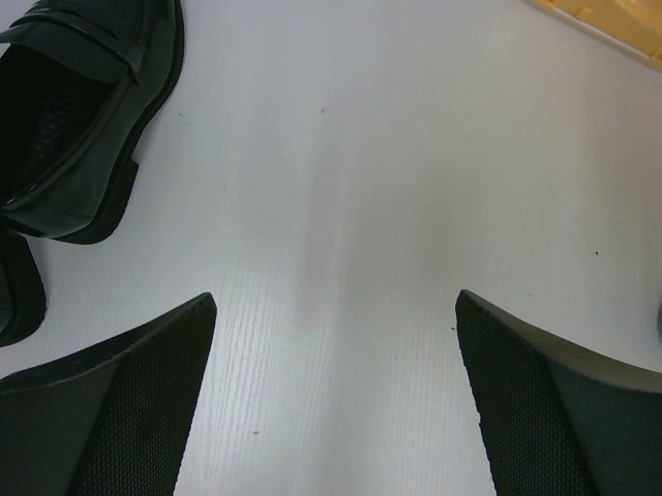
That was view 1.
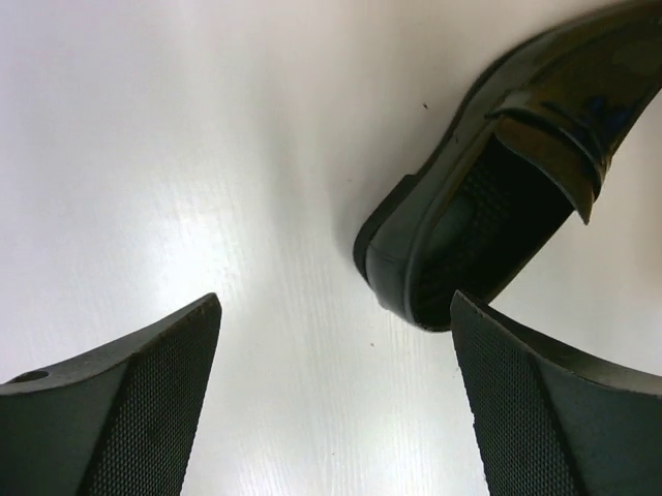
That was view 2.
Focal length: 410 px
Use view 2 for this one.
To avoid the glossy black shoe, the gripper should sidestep left.
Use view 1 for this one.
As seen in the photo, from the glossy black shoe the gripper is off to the right.
